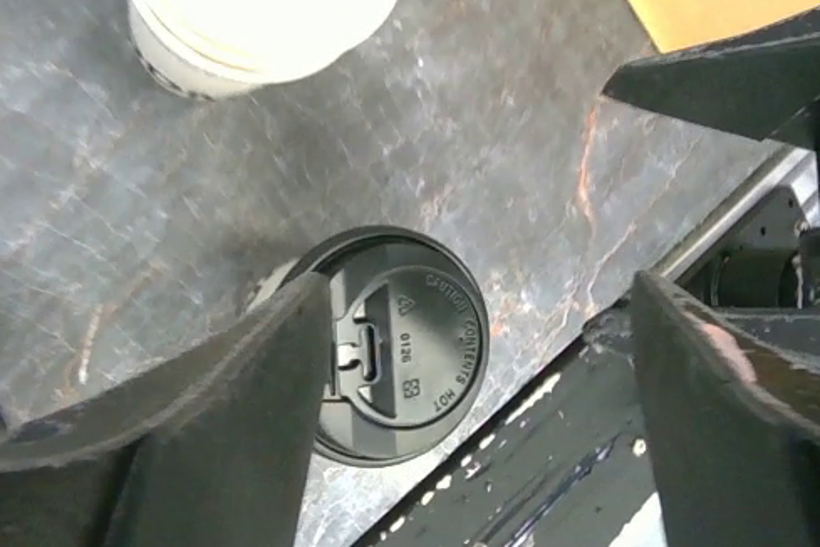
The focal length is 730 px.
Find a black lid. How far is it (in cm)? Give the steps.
Location: (410, 311)
Opposite edges: (373, 227), (415, 453)
Size in the image = sqrt((415 - 373)^2 + (453 - 227)^2) = 230 px
Physical size ≈ 8.5 cm
Distance = focal length * physical size / size in the image = 730 * 8.5 / 230 = 27.0 cm
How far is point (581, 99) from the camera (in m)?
0.470
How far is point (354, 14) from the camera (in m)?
0.237
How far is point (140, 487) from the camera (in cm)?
6.7
